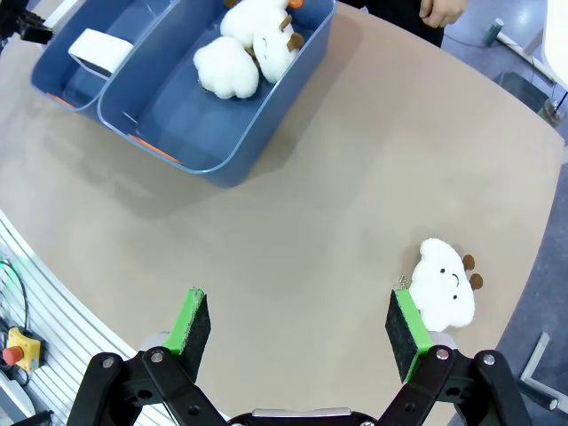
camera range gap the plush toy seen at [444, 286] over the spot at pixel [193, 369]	21.2 centimetres
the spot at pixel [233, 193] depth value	39.3 centimetres
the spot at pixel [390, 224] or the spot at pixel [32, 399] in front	the spot at pixel [390, 224]
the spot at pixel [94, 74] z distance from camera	42.3 centimetres
